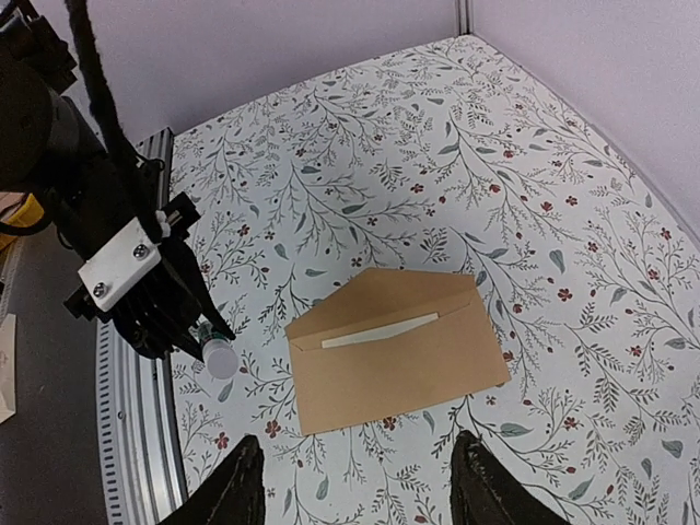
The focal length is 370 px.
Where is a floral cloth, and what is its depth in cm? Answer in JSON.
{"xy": [427, 158], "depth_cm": 52.1}
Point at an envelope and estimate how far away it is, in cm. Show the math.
Location: (401, 341)
Endpoints: (293, 366), (486, 314)
Apparent size = √((486 - 293)² + (366 - 314)²) = 200 px
Real size ≈ 21.7 cm
Depth = focal length × real size / apparent size = 370 × 21.7 / 200 = 40.1 cm
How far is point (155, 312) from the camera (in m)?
0.133
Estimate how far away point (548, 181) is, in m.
0.458
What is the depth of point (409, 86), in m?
0.630
